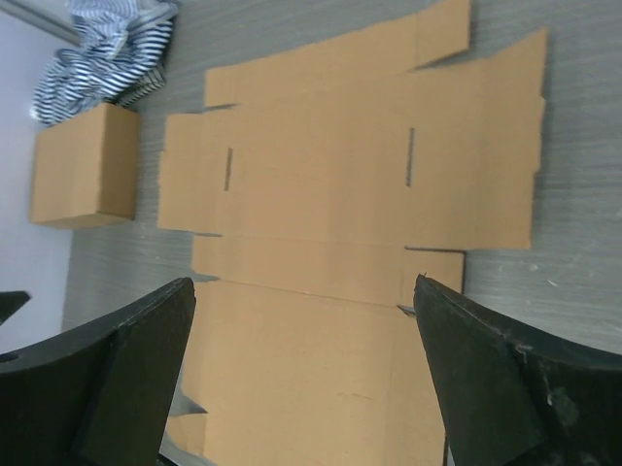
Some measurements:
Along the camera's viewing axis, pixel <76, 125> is 661 mm out.
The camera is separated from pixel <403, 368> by 369 mm.
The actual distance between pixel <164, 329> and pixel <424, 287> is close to 90 mm.
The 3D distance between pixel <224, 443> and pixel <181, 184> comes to 369 mm.
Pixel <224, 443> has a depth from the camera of 489 mm.
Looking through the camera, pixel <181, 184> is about 584 mm away.
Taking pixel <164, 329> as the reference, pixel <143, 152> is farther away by 530 mm.
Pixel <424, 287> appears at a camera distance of 138 mm.
